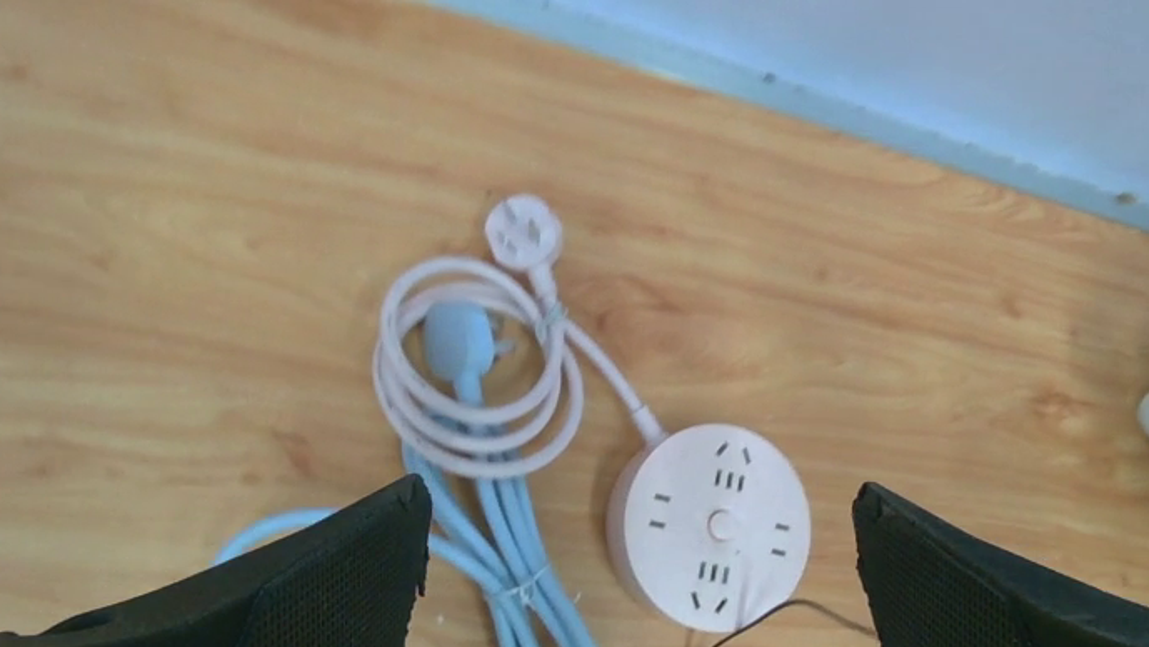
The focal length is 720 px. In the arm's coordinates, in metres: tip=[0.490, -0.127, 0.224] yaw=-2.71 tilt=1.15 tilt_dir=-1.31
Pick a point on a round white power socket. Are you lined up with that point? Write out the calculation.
Round white power socket: pixel (709, 509)
Going straight down, the gripper lands at: (497, 543)
Offset right in the picture ≈ 0.100 m
Offset up in the picture ≈ 0.021 m
Picture right, in the arm's axes = (cos(yaw), sin(yaw)) = (cos(-2.71), sin(-2.71)) = (-0.908, -0.418)
Picture up, in the arm's axes = (-sin(yaw), cos(yaw)) = (0.418, -0.908)
Move = offset right · picture right + offset up · picture up = 0.100 · (-0.908, -0.418) + 0.021 · (0.418, -0.908) = (-0.082, -0.061) m
New position = tip + move = (0.490, -0.127) + (-0.082, -0.061) = (0.408, -0.188) m
Distance to move = √((-0.082)² + (-0.061)²) = 0.102 m
Lined up (within 0.02 m)? 0.102 ≥ 0.02, so no
